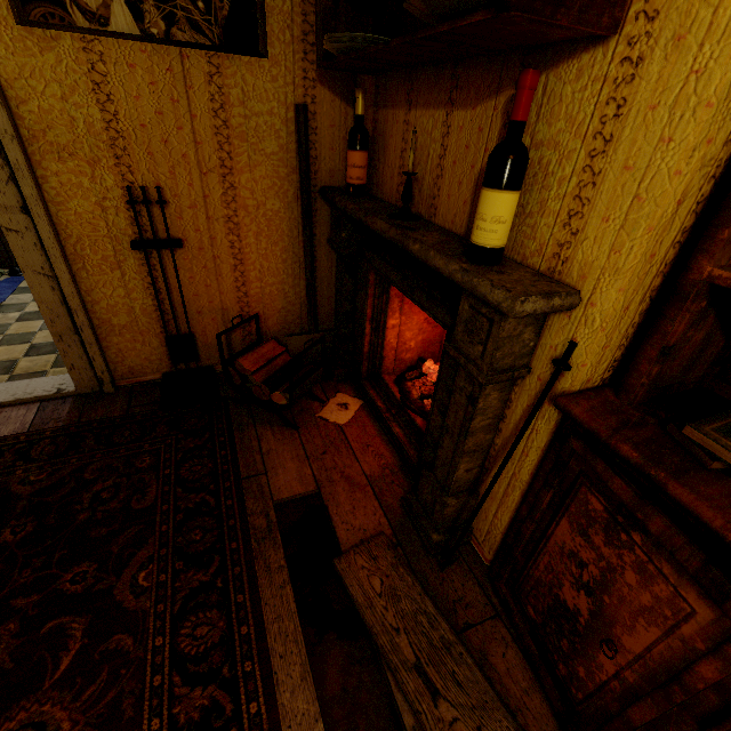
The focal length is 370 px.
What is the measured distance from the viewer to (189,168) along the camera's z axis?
1932 mm

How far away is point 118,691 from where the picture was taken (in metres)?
1.16

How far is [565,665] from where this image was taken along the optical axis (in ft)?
3.73

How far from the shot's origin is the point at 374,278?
2.15 m

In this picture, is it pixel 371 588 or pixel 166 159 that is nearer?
pixel 371 588

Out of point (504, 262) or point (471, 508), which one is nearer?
point (504, 262)

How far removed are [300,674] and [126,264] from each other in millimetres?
2133

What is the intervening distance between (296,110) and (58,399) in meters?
2.23

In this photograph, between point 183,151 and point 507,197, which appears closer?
point 507,197

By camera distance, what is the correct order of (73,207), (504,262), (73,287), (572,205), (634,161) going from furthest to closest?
(73,287) > (73,207) > (504,262) > (572,205) > (634,161)

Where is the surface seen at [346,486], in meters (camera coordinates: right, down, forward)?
(-0.10, 0.62, 1.89)

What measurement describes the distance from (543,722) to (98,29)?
311cm

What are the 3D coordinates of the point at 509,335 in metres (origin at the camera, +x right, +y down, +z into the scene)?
(0.43, -0.09, 1.08)

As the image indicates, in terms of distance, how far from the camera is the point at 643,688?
88 centimetres

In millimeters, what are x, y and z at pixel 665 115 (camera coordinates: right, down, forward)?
(617, -514, 752)

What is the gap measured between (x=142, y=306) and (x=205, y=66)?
1.30m

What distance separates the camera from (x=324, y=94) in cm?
198

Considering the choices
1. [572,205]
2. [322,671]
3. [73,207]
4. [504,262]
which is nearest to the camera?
[572,205]

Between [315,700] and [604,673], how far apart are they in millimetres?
870

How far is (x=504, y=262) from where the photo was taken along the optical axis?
1158 millimetres

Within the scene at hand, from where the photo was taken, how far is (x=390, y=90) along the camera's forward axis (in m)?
1.71

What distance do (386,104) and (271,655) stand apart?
2357mm

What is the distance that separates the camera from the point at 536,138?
1036mm
